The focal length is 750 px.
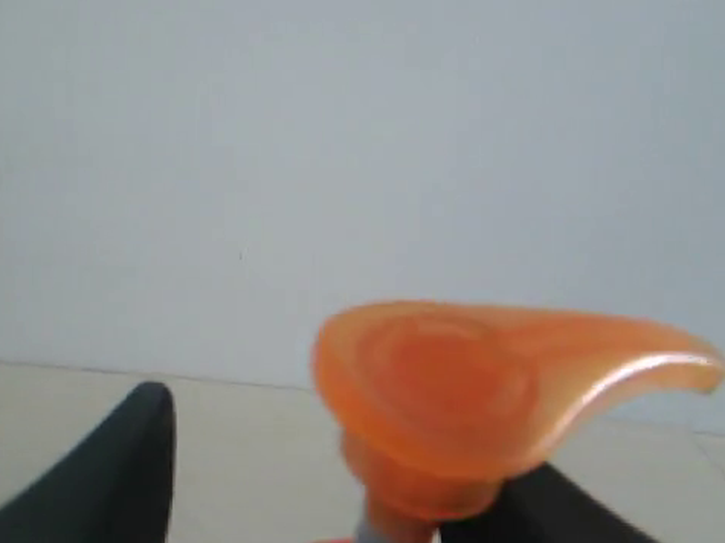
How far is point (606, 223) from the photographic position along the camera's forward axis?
494mm

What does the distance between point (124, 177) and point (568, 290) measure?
298mm

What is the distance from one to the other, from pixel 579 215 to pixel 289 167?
189 mm

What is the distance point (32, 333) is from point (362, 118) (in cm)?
24.6

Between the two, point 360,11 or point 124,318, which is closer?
point 360,11

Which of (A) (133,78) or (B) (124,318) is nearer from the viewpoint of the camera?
(A) (133,78)

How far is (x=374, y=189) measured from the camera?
448 millimetres

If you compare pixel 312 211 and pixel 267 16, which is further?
pixel 312 211

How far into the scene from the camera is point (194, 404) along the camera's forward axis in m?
0.483

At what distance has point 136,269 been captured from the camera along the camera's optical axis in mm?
453

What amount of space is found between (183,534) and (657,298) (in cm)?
34.7

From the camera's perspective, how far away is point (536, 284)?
0.510m

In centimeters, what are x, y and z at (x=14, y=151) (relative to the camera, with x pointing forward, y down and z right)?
(40.2, -6.6, -19.1)

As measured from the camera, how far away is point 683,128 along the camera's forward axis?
0.466 meters

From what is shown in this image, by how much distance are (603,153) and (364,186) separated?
148 millimetres

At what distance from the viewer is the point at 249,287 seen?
0.472m

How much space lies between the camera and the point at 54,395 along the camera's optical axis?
45.7cm

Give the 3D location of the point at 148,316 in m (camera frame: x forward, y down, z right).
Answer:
(0.473, 0.029, -0.136)

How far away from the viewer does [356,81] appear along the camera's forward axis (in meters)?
0.412

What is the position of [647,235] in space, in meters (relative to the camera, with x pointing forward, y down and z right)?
(0.504, -0.024, 0.186)

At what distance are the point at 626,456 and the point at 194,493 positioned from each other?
12.47 inches
